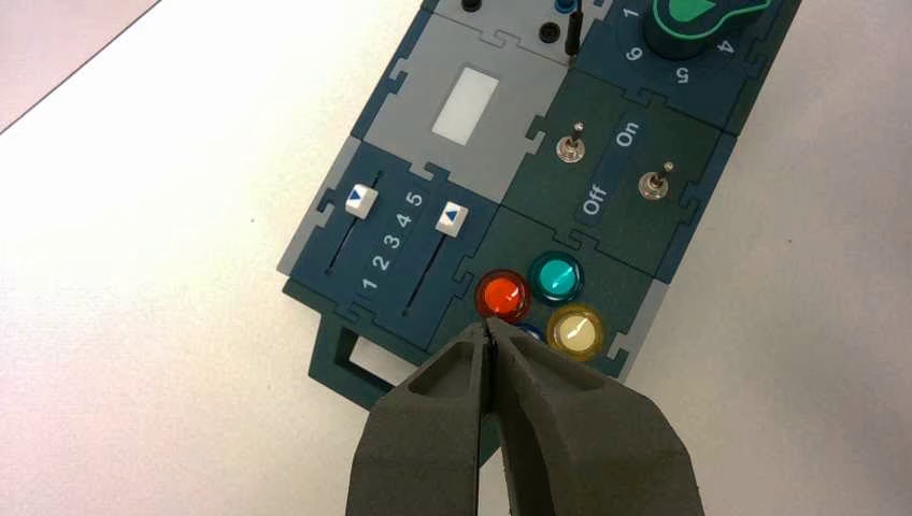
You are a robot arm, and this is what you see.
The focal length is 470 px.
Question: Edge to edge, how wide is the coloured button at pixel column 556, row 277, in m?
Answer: Around 0.031 m.

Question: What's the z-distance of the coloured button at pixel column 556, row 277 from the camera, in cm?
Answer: Around 26.7 cm.

